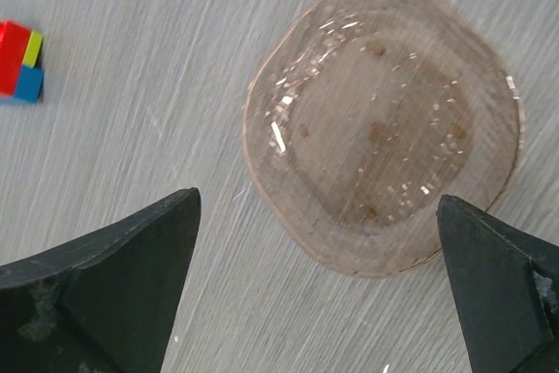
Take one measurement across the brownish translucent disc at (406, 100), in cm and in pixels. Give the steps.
Physical size ≈ 15.6 cm
Endpoints: (277, 216), (478, 37)
Apparent size = √((478 − 277)² + (216 − 37)²) = 269 px
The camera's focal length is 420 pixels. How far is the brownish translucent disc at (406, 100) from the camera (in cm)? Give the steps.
Distance = focal length × physical size / apparent size = 420 × 15.6 / 269 = 24.4 cm
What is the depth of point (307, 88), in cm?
25.4
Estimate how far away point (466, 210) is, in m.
0.123
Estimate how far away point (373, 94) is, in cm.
23.4
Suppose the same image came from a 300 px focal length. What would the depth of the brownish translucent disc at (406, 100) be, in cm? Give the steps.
Distance = focal length × physical size / apparent size = 300 × 15.6 / 269 = 17.4 cm
